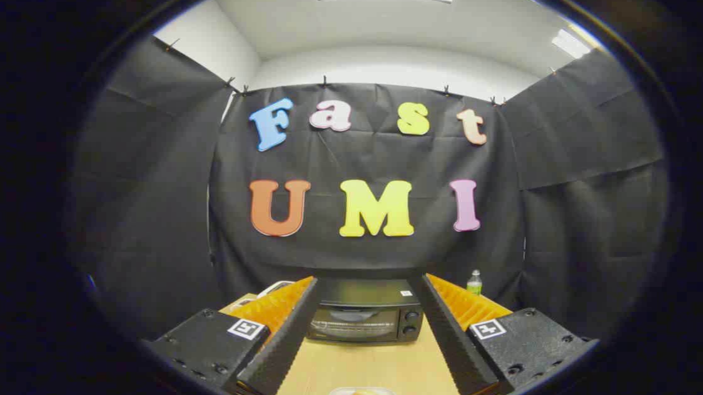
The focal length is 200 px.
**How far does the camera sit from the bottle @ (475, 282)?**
0.562 m

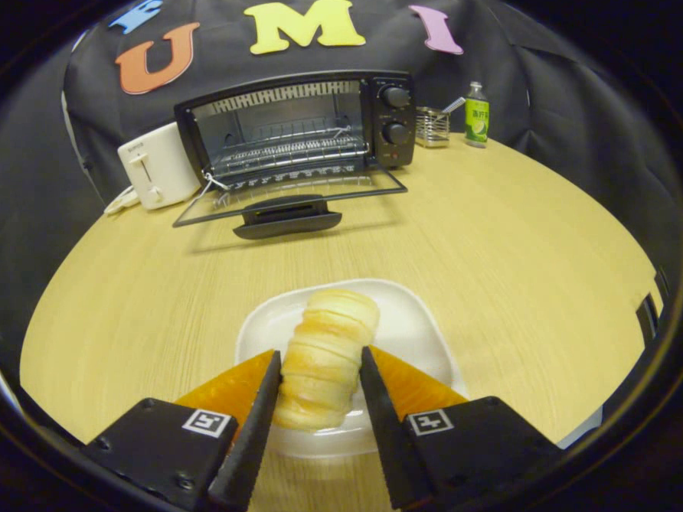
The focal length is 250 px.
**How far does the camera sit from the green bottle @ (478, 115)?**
0.410 m

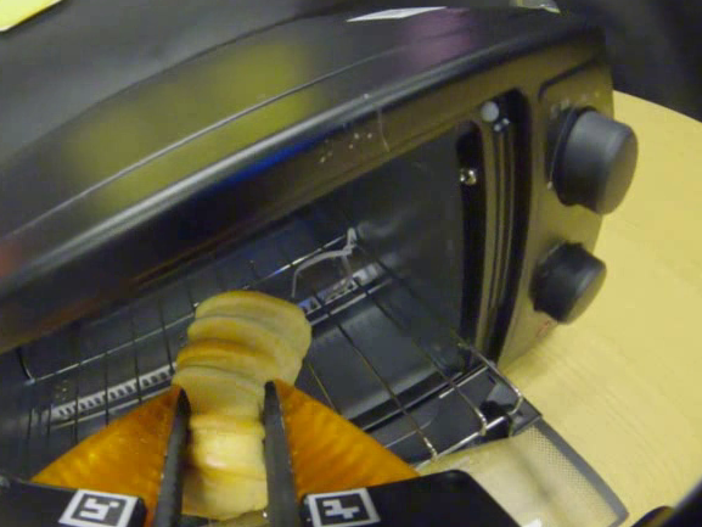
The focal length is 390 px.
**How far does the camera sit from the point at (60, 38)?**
0.275 m

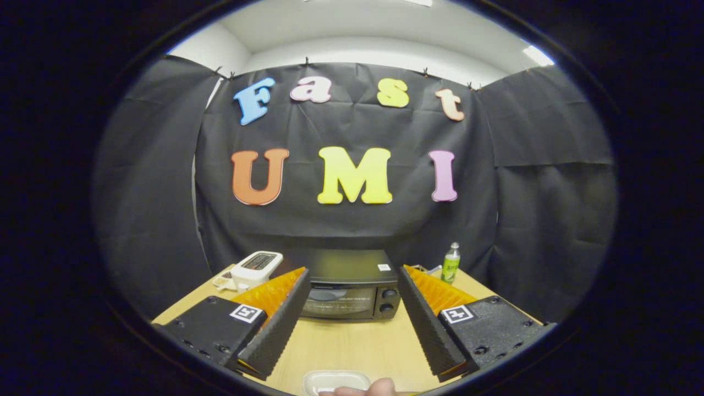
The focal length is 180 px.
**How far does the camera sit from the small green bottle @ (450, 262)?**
0.528 m

